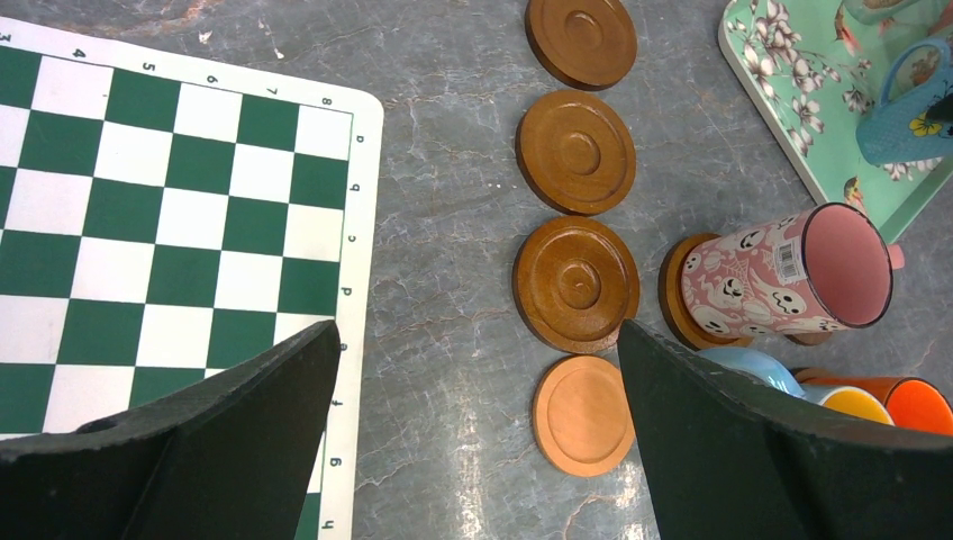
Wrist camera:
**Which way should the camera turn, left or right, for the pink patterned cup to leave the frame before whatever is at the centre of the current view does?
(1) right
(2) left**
2

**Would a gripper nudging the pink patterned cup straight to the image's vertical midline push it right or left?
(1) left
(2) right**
1

